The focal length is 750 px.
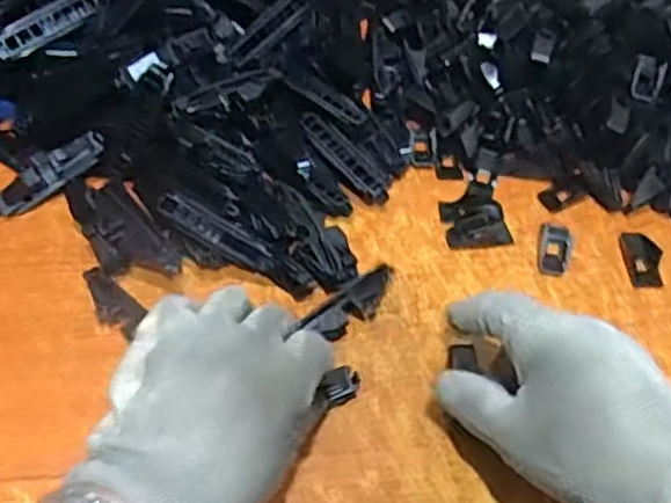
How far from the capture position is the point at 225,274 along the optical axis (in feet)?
1.50

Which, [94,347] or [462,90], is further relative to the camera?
[462,90]

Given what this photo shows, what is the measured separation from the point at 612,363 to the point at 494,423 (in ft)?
0.19

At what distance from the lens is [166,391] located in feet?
1.05

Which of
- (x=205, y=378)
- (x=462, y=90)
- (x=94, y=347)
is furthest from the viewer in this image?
(x=462, y=90)

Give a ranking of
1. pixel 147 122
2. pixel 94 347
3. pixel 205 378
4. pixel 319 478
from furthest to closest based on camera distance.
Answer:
pixel 147 122
pixel 94 347
pixel 319 478
pixel 205 378

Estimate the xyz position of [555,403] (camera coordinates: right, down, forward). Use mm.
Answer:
(96, 67, 335)

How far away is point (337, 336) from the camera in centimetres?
43.2

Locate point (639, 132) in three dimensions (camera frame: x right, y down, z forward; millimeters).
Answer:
(204, -80, 516)

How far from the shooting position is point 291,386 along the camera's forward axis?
0.34m

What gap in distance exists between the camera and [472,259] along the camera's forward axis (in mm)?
478

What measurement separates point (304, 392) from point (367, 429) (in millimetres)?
76

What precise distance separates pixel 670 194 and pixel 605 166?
0.150 feet

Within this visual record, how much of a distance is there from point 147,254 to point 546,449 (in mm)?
234

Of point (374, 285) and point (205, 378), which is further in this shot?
point (374, 285)

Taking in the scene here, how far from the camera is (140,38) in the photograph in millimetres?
504

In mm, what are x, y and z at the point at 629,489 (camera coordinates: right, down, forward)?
(119, 96, 311)

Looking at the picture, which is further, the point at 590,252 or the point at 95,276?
the point at 590,252

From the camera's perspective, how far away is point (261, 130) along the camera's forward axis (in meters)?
0.49

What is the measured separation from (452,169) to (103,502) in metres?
0.34

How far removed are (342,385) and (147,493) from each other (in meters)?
0.14

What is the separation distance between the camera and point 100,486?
0.967 feet

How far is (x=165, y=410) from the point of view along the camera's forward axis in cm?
31.5
